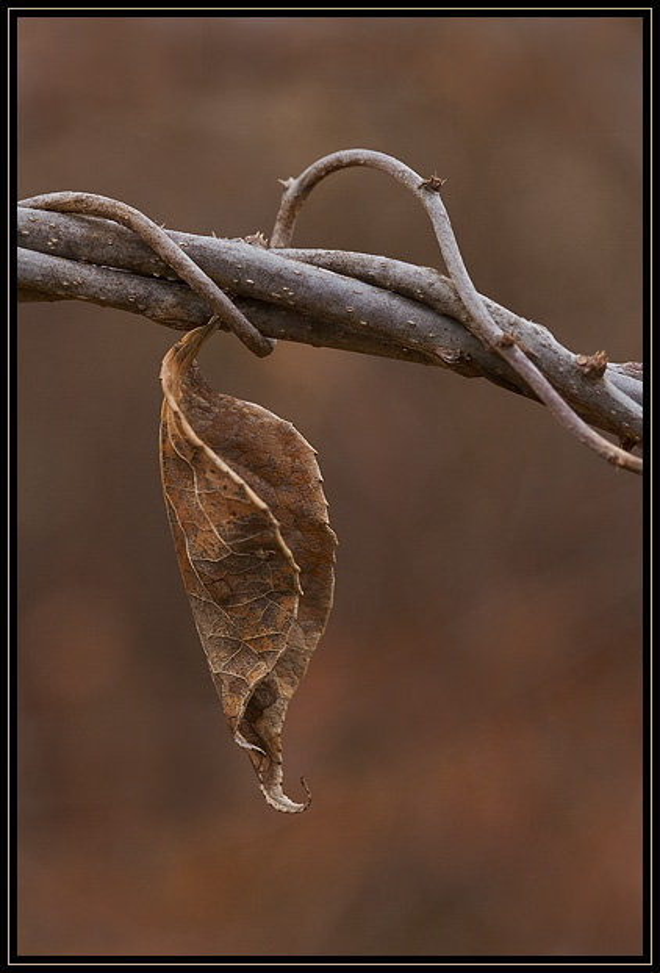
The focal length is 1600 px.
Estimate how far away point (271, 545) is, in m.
0.184
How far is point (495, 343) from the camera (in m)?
0.182
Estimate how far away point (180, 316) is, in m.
0.189
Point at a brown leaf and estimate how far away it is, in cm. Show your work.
Location: (246, 551)
Endpoints: (208, 326), (293, 809)
Apparent span = sqrt((293 - 208)**2 + (809 - 326)**2) = 490 px
Real span ~ 5.8 cm
Distance from the camera = focal length * real span / apparent span = 1600 * 5.8 / 490 = 18.9 cm
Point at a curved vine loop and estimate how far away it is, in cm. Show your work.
Location: (455, 274)
Endpoints: (321, 158), (640, 471)
Apparent span = sqrt((640 - 321)**2 + (471 - 158)**2) = 447 px
Real span ~ 5.1 cm
Distance from the camera = focal length * real span / apparent span = 1600 * 5.1 / 447 = 18.3 cm
